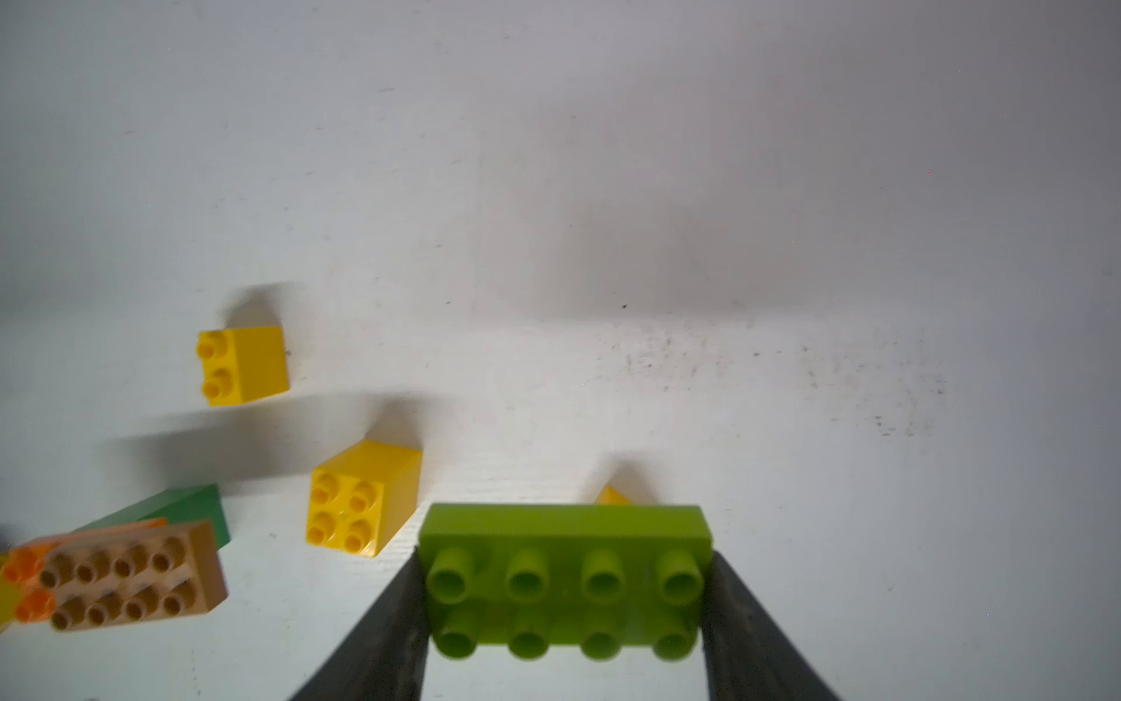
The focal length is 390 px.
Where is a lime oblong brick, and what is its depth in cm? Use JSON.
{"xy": [539, 575], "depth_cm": 7.7}
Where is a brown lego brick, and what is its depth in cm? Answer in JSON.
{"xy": [142, 575], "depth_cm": 15.4}
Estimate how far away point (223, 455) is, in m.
0.210
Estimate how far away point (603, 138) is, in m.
0.186
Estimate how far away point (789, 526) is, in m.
0.197
